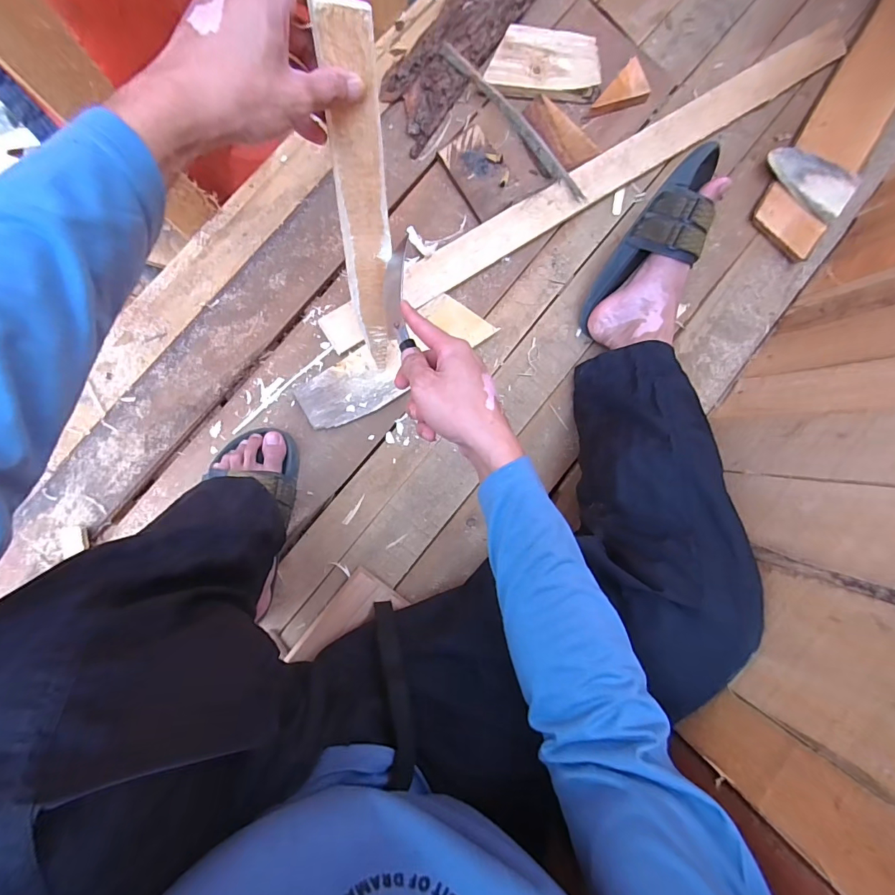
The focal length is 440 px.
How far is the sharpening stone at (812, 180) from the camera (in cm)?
69.6
